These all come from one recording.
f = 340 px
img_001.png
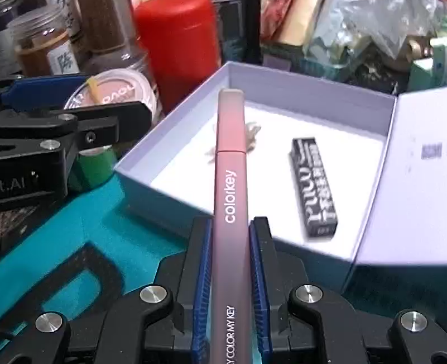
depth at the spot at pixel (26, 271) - 295 mm
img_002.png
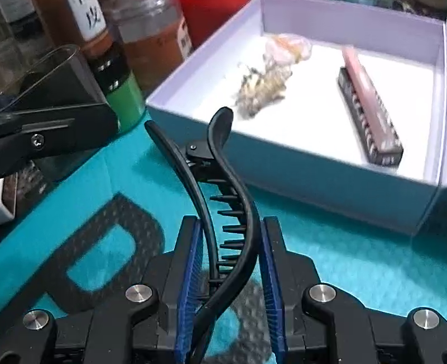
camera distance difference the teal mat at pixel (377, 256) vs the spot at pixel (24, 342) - 154 mm
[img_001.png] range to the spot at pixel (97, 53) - 339 mm
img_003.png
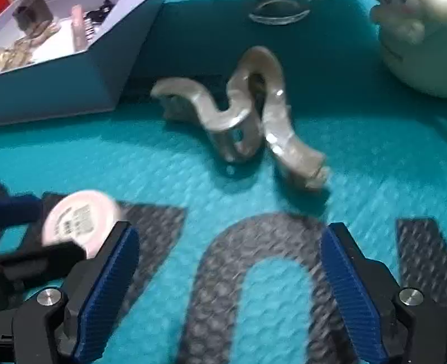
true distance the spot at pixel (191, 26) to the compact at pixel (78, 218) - 239 mm
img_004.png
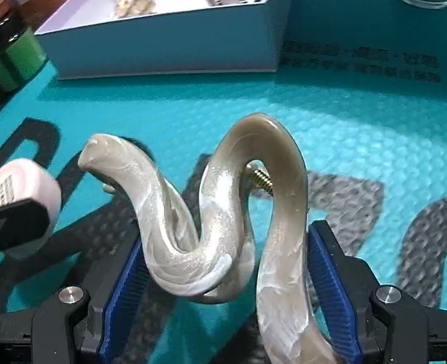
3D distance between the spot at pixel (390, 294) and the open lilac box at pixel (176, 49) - 226 mm
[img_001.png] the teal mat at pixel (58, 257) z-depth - 308 mm
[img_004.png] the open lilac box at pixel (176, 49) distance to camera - 246 mm
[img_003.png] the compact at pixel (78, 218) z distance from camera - 176 mm
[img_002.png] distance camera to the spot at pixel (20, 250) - 261 mm
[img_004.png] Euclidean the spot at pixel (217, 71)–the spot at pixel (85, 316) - 216 mm
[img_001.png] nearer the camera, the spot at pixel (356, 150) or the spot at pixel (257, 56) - the spot at pixel (356, 150)
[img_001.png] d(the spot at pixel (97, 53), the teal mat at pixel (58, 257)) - 218 mm
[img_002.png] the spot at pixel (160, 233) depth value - 254 mm
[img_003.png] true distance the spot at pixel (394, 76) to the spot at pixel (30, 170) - 291 mm
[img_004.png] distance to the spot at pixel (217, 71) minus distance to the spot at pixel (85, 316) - 177 mm
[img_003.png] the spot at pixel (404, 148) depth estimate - 192 mm
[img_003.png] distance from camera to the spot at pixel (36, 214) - 183 mm
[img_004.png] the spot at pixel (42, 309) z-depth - 74 mm
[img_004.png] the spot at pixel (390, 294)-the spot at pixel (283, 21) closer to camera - the spot at pixel (390, 294)
